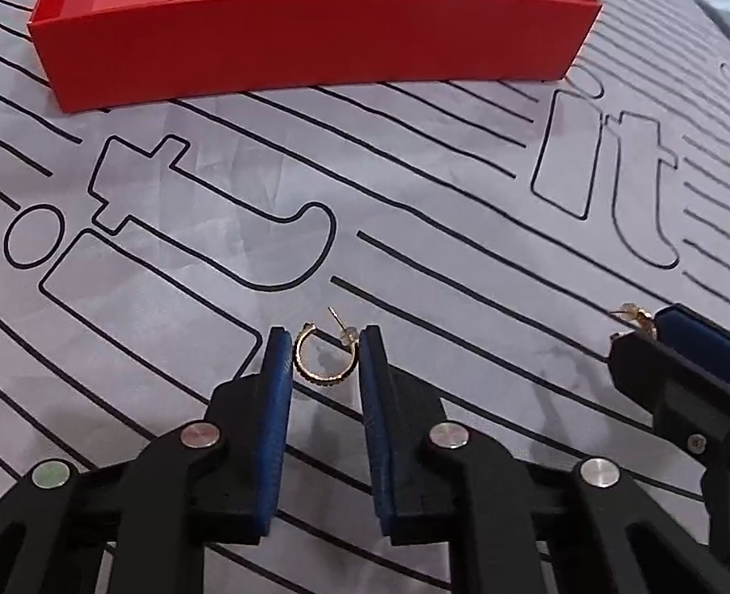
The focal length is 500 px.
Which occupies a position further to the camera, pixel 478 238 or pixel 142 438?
pixel 478 238

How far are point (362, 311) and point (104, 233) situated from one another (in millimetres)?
93

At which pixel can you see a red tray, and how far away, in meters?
(314,56), 0.177 meters

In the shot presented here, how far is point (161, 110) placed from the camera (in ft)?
0.584

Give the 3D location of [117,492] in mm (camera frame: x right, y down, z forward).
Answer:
(-41, 35, 73)

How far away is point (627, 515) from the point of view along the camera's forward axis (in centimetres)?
6.3

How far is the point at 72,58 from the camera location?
144mm

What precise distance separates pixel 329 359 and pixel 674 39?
33.5 cm

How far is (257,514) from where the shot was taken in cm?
7.2

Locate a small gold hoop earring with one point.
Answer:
(320,359)

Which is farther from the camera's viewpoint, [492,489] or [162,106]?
[162,106]

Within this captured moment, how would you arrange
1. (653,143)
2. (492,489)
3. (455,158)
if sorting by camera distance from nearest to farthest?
(492,489), (455,158), (653,143)

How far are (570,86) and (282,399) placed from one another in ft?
0.713

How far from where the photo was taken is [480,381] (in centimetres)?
15.9

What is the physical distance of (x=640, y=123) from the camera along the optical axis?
225mm

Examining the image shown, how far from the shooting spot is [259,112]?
0.184 m

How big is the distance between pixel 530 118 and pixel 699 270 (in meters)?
0.109

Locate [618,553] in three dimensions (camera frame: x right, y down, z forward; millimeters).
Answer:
(36, 38, 57)

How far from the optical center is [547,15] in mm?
178
